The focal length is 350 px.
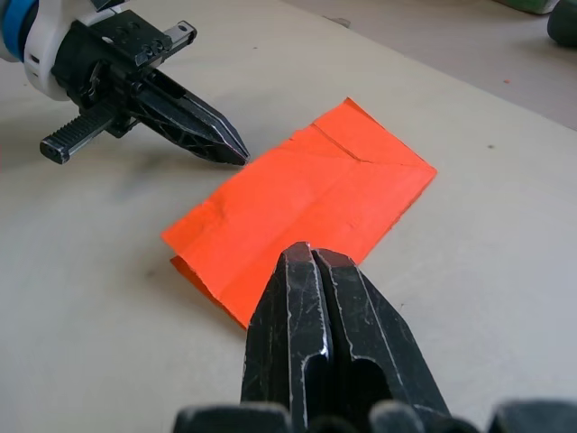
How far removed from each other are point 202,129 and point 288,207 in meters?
0.071

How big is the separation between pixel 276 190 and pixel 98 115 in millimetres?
110

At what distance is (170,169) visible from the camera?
0.731ft

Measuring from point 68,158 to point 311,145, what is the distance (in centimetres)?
13.6

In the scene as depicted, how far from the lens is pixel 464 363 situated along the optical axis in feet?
0.451

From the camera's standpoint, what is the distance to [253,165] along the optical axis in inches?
7.93

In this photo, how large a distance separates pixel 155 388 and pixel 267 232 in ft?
0.272

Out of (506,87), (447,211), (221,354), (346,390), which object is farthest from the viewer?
(506,87)

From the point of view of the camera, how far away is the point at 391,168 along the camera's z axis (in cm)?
20.8

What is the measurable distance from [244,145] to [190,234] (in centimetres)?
7.3

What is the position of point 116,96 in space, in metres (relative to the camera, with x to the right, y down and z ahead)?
(-0.098, -0.067, 0.198)

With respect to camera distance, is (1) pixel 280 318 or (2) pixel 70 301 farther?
(2) pixel 70 301

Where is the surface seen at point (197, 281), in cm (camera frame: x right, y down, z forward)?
(-4.2, 3.2, 16.4)

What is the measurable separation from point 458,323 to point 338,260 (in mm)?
96

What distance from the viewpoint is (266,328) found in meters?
0.065

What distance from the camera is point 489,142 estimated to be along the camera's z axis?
227 millimetres

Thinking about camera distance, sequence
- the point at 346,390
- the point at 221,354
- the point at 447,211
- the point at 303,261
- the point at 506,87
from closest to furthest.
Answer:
the point at 346,390
the point at 303,261
the point at 221,354
the point at 447,211
the point at 506,87

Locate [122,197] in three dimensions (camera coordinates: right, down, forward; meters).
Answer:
(-0.098, -0.010, 0.207)

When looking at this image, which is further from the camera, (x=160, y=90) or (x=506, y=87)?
(x=506, y=87)

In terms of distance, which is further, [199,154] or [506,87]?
[506,87]

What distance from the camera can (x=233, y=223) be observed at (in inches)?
6.98

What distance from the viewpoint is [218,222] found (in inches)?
6.95

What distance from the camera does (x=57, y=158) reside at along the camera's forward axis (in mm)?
185
